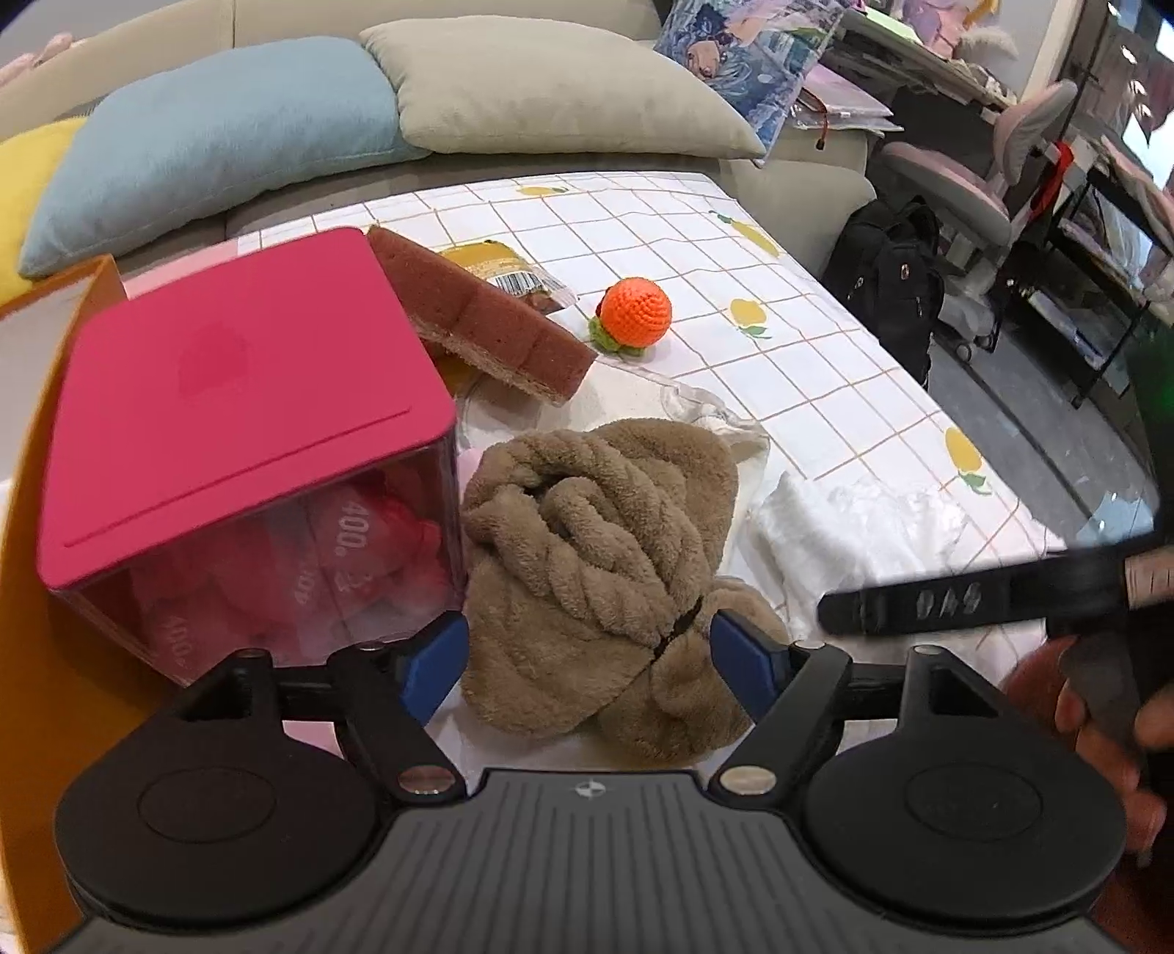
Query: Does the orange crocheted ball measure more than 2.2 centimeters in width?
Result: yes
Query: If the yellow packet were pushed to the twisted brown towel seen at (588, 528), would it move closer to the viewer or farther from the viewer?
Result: closer
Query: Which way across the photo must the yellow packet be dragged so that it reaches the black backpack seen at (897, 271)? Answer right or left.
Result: right
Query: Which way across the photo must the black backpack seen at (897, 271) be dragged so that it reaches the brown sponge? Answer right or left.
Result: left
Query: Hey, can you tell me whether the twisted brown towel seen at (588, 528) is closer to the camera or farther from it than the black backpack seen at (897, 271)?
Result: closer
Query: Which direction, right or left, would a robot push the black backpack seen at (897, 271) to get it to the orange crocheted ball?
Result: left
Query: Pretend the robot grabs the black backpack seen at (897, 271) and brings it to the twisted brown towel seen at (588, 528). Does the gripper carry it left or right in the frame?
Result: left
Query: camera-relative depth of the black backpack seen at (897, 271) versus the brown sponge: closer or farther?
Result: farther
